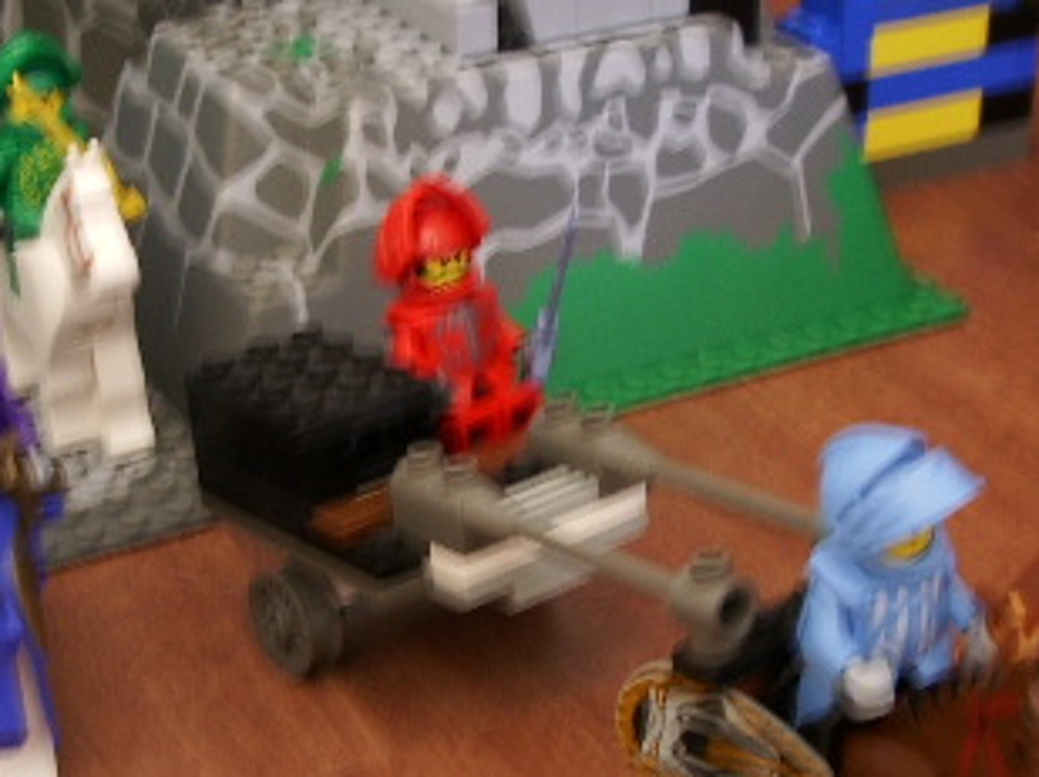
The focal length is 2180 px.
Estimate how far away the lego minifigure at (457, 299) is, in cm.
34.7
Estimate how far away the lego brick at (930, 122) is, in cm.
49.2
